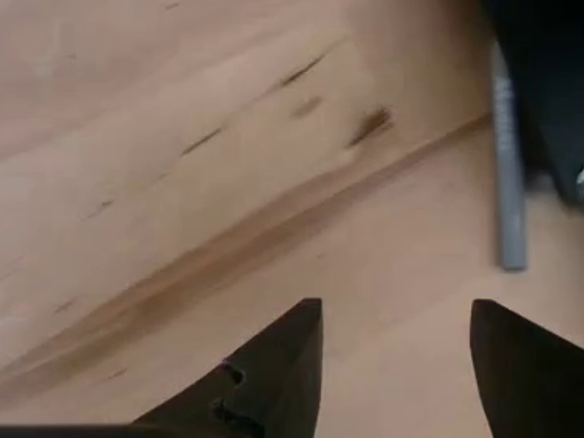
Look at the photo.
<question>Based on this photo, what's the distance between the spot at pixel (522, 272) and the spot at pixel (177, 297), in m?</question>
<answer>0.104 m</answer>
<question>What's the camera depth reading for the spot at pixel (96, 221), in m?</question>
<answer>0.136 m</answer>
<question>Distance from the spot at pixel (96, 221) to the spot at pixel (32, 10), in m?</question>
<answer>0.052 m</answer>
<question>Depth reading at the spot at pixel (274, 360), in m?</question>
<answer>0.076 m</answer>
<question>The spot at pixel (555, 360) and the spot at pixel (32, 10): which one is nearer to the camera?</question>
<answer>The spot at pixel (555, 360)</answer>
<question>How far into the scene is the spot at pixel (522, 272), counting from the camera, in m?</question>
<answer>0.153 m</answer>
